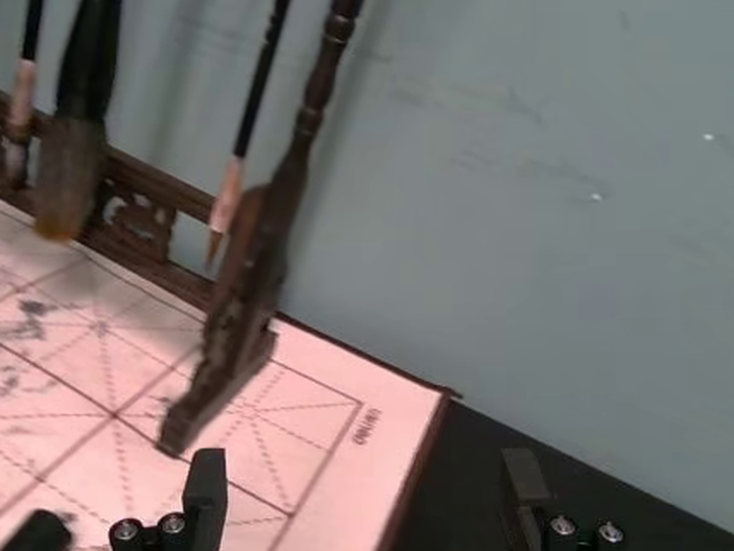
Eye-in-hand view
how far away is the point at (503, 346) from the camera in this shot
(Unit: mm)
428
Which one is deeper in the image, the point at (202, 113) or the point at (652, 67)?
point at (202, 113)
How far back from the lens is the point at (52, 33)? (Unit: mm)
434
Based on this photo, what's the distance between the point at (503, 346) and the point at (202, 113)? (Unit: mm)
242
